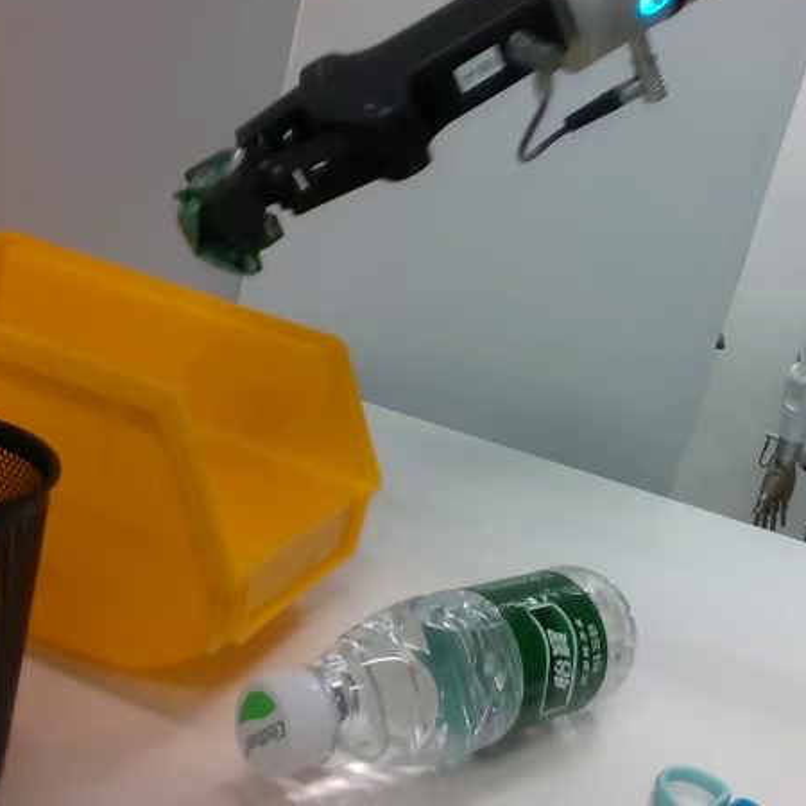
- Based on real dimensions, which is larger, the cap at pixel [289, 720] or the bottle?
- the bottle
- In comparison with the bottle, is the cap at pixel [289, 720] positioned left or right in the photo?
- left
- If the bottle were picked up and set down at the yellow bin at pixel [237, 407], which way would it have moved across the image: left or right?
- left
- Using the yellow bin at pixel [237, 407] as the anchor, which vertical direction in the image is the cap at pixel [289, 720]? Answer up or down.
- down
- If the robot picked up the yellow bin at pixel [237, 407] and carried it to the cap at pixel [289, 720], would that object end up farther from the camera or closer to it than where it started?
- closer
- in the photo, does the yellow bin at pixel [237, 407] have to go down or up to get to the bottle?
- down
